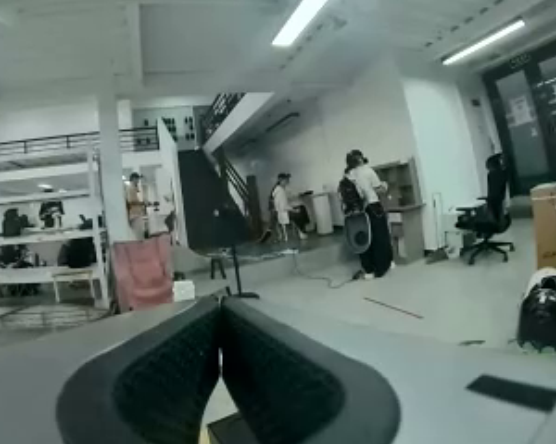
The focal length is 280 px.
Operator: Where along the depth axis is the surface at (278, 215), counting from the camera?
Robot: Roughly 5.03m
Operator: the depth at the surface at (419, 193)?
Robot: Roughly 3.71m
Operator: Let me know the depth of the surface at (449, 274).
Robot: Roughly 3.06m
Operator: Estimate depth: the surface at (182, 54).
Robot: Roughly 2.64m
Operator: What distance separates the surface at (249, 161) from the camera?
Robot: Roughly 6.65m
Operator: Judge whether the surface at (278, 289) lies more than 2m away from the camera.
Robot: Yes
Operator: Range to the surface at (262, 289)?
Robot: Roughly 3.61m
